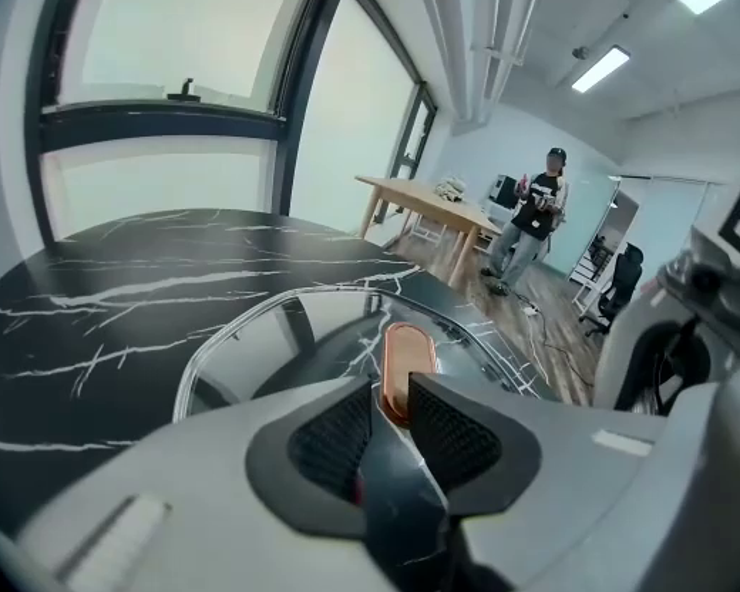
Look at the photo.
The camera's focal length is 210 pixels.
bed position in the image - Not in view.
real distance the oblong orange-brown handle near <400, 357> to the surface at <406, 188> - 1.204 meters.
